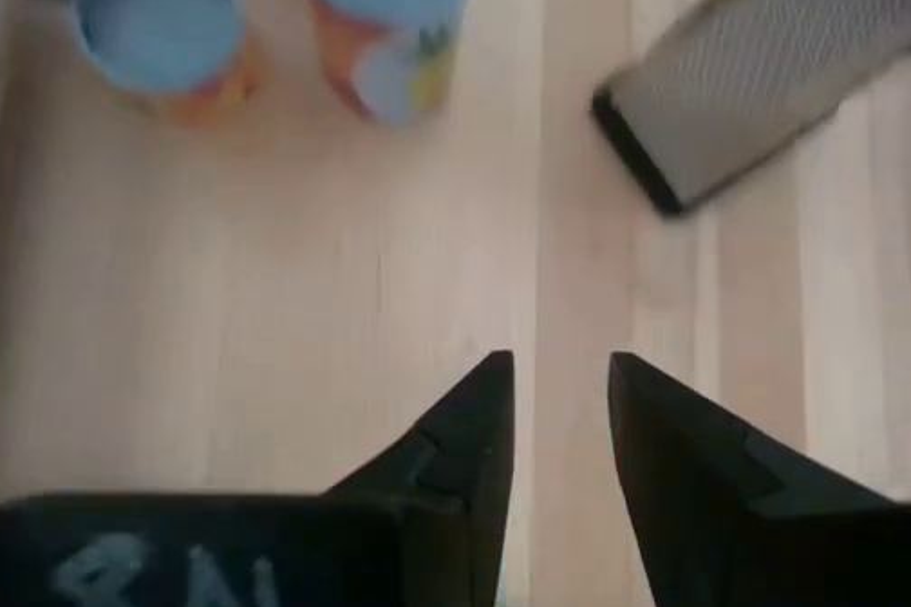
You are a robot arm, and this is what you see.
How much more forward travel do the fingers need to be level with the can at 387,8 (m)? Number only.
0.128
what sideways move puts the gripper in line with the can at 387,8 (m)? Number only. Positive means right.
-0.051
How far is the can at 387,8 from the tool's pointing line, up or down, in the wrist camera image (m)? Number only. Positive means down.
-0.077
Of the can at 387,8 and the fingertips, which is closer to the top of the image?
the can at 387,8
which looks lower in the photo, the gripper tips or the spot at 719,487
the spot at 719,487
